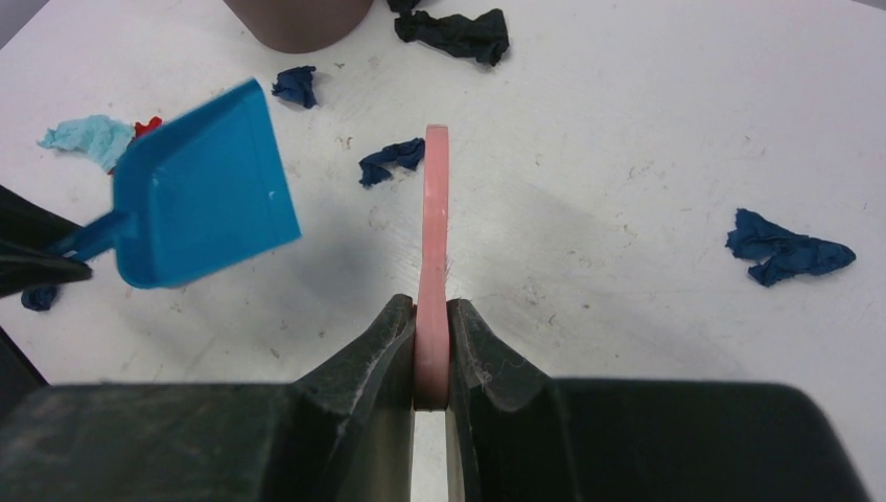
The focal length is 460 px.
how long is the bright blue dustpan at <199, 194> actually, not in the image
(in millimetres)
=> 158 mm.
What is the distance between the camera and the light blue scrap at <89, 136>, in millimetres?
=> 491 mm.
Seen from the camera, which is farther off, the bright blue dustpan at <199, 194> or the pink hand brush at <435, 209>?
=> The bright blue dustpan.
